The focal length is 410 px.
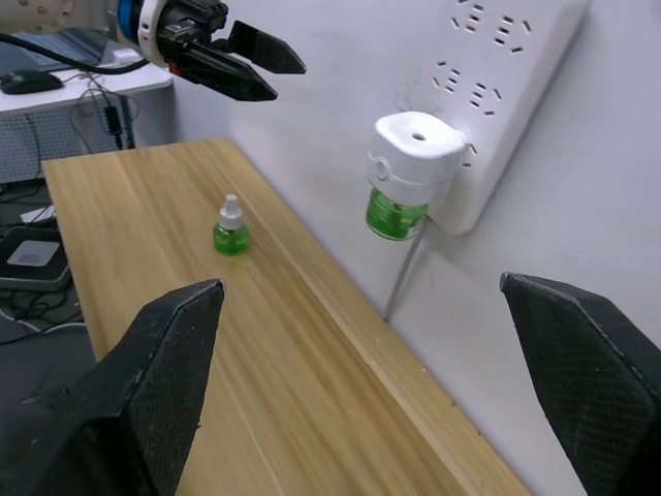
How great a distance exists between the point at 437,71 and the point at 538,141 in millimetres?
90

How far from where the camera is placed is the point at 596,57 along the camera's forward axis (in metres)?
0.239

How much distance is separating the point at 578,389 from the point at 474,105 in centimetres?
25.5

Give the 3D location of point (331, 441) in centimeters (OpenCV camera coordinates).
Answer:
(0.1, 18.1, 36.8)

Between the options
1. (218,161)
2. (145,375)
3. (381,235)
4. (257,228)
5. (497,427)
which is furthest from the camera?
(218,161)

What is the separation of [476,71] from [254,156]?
47.7cm

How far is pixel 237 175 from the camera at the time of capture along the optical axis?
676mm

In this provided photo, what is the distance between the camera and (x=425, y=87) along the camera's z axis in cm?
31.6

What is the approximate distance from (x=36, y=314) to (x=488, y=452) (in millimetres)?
1336

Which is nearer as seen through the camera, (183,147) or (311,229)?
(311,229)

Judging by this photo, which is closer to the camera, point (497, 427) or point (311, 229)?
point (497, 427)

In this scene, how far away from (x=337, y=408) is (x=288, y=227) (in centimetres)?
28.0

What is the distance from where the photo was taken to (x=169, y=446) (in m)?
0.067

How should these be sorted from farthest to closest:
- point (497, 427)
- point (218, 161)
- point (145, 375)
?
point (218, 161) > point (497, 427) > point (145, 375)

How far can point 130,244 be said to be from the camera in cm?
51.6

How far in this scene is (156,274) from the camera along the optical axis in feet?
1.588

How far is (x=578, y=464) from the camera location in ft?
0.239

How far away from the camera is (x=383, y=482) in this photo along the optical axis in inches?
13.77

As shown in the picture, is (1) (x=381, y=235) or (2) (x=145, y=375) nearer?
(2) (x=145, y=375)

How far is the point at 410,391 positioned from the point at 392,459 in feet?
0.253

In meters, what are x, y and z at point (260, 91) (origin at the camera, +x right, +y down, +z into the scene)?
(-0.054, -0.121, 0.316)

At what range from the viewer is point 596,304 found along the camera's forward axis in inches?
2.96

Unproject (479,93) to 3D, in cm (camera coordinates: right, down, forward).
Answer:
(10.5, -10.6, 28.0)
